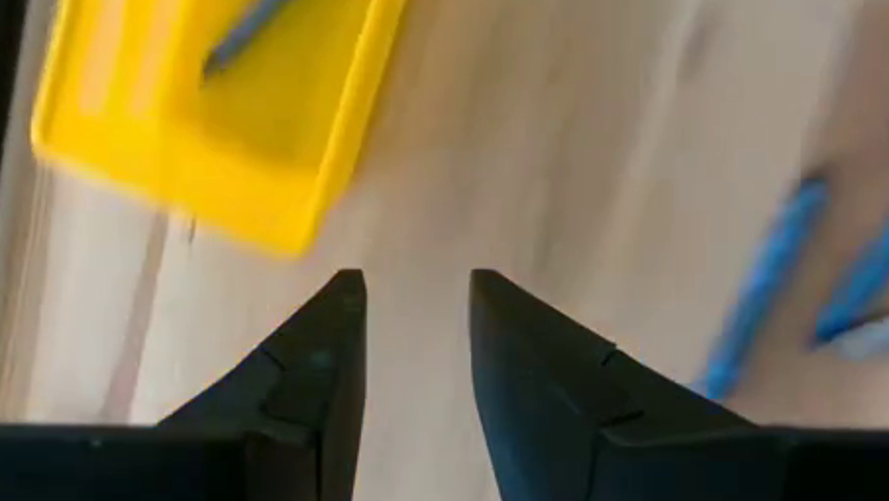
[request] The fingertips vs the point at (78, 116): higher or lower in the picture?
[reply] lower
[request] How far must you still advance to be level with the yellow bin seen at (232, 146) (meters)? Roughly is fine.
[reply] about 0.15 m
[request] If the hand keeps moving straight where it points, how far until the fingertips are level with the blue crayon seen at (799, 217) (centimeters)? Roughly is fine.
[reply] about 9 cm
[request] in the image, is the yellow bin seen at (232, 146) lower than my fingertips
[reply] no
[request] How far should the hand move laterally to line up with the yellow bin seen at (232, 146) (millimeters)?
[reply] left: 64 mm
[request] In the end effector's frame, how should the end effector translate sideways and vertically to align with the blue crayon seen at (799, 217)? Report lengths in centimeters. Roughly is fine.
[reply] right: 13 cm, down: 2 cm
